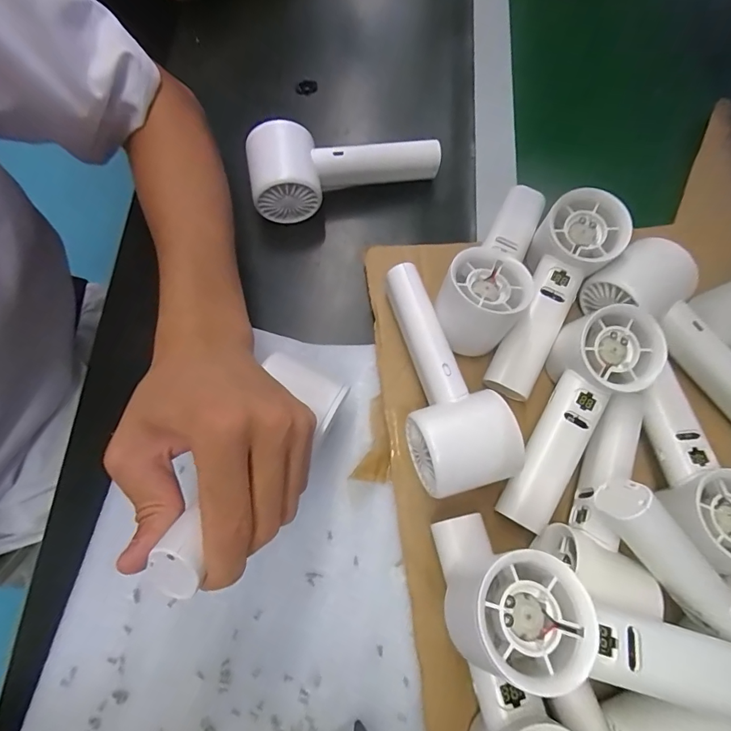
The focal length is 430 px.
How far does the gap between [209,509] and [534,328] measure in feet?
0.816

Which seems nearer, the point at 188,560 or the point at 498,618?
the point at 188,560

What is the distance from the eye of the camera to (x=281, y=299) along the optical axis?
0.361 metres

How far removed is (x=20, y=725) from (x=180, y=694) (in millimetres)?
102

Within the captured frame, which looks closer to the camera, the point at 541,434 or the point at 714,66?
the point at 541,434

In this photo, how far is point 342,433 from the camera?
314 millimetres

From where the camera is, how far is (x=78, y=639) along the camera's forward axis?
272 millimetres

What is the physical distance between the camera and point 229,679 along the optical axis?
0.267 m

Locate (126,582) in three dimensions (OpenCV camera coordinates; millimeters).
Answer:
(-158, 143, 282)

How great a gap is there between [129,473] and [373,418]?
0.536 ft

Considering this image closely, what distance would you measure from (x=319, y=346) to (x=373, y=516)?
131mm

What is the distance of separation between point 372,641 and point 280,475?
0.490ft

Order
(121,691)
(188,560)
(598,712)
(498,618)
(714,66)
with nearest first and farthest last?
1. (188,560)
2. (498,618)
3. (598,712)
4. (121,691)
5. (714,66)

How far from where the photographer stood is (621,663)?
202 mm

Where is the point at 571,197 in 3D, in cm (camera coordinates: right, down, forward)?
(15.0, -12.2, 31.1)

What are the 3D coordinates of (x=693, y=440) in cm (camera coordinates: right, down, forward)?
(21.8, 5.0, 28.5)

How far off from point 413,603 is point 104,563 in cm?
20.5

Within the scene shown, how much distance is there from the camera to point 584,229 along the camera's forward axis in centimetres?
31.6

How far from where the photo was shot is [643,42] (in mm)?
720

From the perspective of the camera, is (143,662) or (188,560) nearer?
(188,560)

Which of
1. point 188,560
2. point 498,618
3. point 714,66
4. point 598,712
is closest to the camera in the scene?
point 188,560

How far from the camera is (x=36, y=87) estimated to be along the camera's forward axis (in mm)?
238

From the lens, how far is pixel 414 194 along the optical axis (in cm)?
38.4
